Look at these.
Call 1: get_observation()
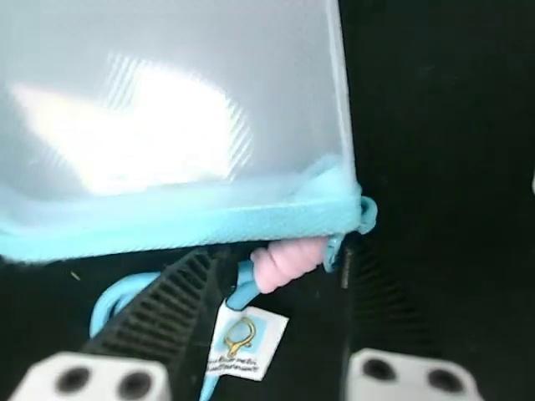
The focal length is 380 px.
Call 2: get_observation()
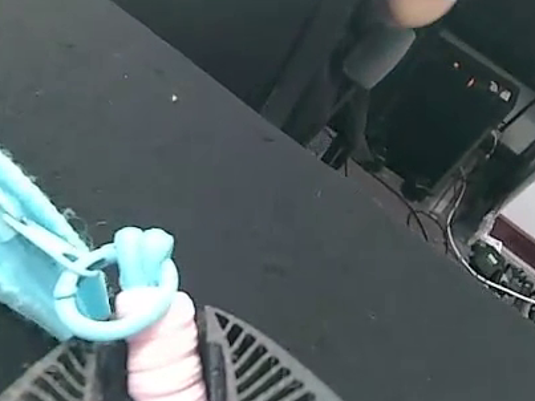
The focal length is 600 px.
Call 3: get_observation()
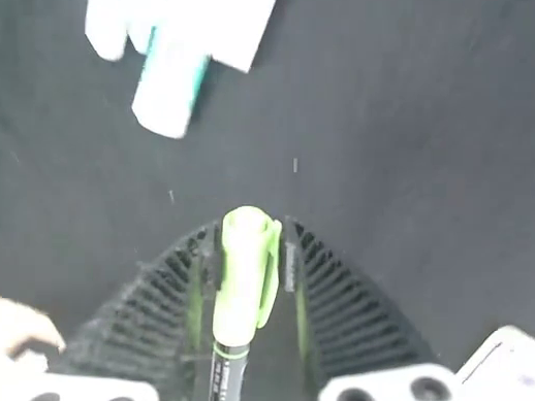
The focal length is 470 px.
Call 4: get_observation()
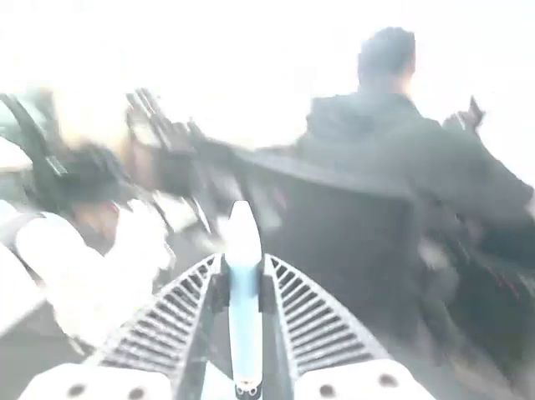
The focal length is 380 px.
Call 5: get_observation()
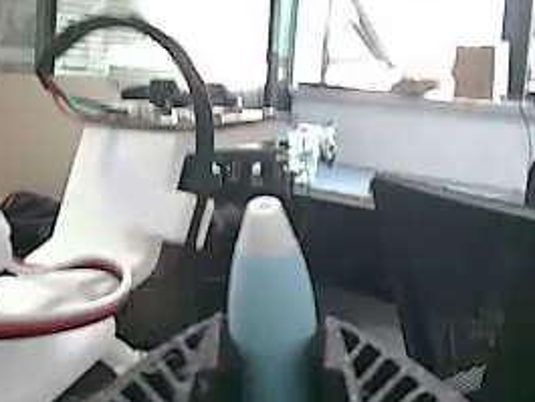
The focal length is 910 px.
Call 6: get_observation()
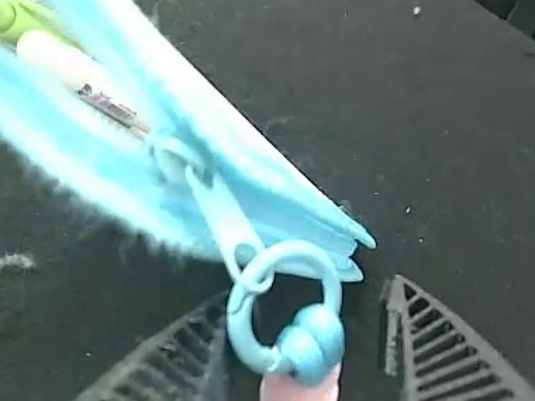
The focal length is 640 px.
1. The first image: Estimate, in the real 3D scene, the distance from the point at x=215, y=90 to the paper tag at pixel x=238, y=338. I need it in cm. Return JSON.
{"estimate_cm": 9.7}
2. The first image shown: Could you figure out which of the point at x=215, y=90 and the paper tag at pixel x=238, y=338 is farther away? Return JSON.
{"estimate": "paper tag at pixel x=238, y=338"}
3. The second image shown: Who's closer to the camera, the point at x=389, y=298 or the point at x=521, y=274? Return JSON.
{"estimate": "point at x=389, y=298"}
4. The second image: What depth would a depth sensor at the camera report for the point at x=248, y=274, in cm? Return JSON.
{"estimate_cm": 36.6}
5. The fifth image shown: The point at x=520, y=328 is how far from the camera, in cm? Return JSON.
{"estimate_cm": 75.8}
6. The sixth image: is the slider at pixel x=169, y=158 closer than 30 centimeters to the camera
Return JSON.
{"estimate": true}
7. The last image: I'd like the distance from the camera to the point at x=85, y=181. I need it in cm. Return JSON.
{"estimate_cm": 11.5}
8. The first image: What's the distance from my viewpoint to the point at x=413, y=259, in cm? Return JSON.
{"estimate_cm": 13.4}
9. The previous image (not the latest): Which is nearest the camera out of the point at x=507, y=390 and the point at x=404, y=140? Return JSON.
{"estimate": "point at x=507, y=390"}
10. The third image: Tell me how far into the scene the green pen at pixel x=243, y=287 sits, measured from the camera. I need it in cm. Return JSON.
{"estimate_cm": 12.7}
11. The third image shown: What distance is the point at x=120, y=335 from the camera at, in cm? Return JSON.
{"estimate_cm": 9.1}
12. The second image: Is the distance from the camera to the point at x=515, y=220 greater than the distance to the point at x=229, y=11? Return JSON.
{"estimate": true}
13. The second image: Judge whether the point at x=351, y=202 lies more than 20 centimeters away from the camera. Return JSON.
{"estimate": true}
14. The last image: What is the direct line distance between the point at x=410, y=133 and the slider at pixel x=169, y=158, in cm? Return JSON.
{"estimate_cm": 25.9}
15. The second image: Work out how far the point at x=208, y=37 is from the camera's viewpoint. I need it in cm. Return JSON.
{"estimate_cm": 73.0}
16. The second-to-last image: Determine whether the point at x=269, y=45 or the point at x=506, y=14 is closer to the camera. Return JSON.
{"estimate": "point at x=506, y=14"}
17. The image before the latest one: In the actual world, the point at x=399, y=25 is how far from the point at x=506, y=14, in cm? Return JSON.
{"estimate_cm": 32.3}
